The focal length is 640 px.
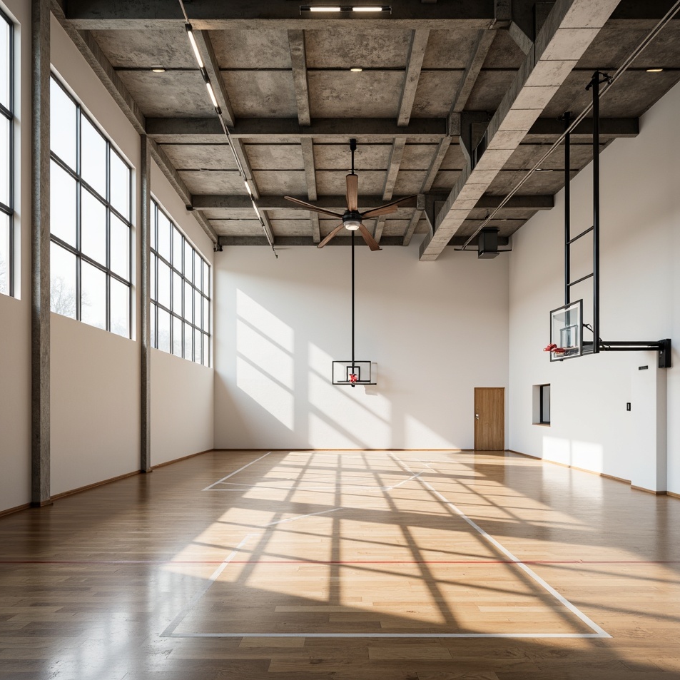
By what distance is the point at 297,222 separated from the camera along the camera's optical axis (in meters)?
17.8

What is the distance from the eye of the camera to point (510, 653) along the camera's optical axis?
3332 mm

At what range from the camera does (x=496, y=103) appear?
10.8 metres

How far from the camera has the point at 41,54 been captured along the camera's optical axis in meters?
7.73

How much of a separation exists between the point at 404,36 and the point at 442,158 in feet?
12.9

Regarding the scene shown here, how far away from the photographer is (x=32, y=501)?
25.2 ft

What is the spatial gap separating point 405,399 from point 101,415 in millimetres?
10597

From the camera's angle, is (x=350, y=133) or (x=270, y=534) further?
(x=350, y=133)

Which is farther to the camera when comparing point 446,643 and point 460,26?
point 460,26

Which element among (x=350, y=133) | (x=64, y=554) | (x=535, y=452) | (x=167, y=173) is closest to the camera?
(x=64, y=554)

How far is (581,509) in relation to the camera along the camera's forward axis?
808cm

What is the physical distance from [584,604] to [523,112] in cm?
703

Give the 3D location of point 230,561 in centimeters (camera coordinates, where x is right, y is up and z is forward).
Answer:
(-91, -183, 525)

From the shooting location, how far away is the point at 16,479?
731cm

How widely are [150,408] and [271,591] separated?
8.77 m

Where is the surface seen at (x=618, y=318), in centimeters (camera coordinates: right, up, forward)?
(492, 38, 1139)

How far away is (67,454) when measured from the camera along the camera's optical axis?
28.5ft

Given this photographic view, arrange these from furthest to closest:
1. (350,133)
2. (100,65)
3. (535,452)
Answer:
(535,452) > (350,133) > (100,65)

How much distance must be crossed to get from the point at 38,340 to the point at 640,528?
7.13 meters

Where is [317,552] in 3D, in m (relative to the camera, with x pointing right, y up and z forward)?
(-0.20, -1.87, 5.62)

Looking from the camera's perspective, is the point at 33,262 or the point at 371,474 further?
the point at 371,474

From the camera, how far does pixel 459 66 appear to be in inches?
380

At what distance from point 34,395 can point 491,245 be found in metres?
13.0
